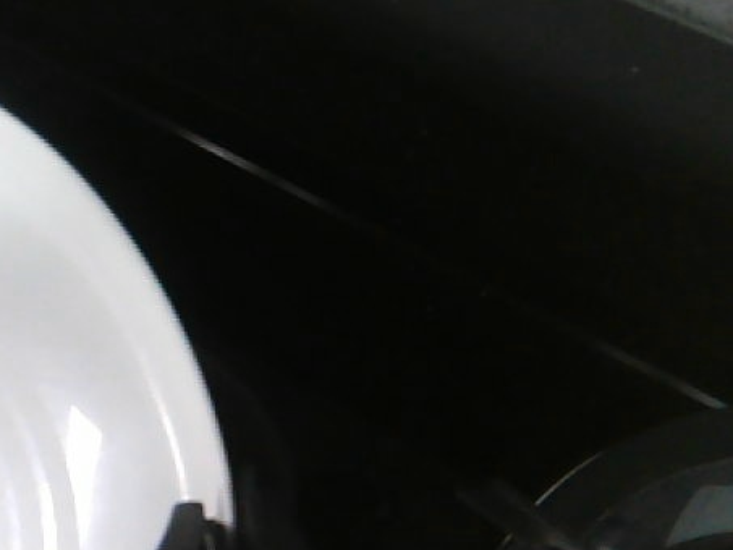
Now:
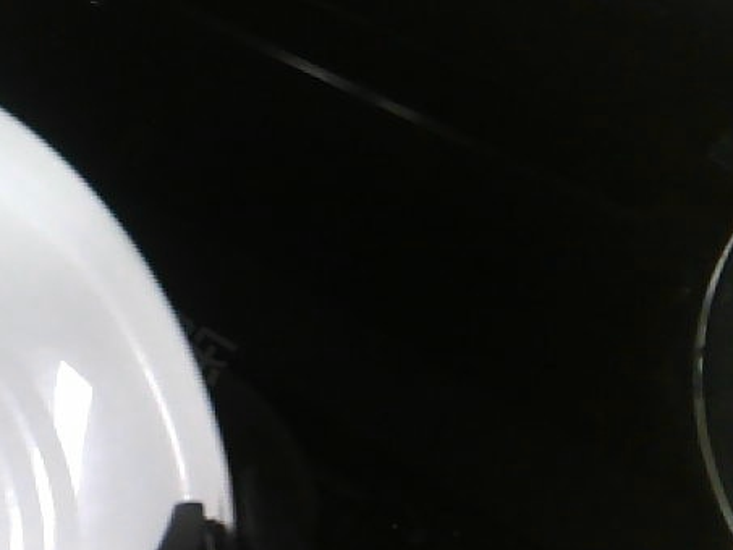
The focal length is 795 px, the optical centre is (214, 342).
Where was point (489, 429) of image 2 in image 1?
out of view
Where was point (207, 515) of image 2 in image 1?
on the gripper
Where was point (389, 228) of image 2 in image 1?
hidden
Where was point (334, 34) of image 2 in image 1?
hidden
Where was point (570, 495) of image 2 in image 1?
out of view
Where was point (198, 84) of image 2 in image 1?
out of view
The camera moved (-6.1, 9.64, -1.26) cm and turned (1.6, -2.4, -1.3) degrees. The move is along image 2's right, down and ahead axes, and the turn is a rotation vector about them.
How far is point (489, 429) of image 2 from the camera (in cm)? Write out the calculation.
In image 1: out of view, so can't triangulate
Depth by eye ≈ 22.4 cm
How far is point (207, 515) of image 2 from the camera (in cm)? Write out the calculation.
In image 1: it moves with the camera, so can't triangulate
Depth by eye ≈ 10.8 cm
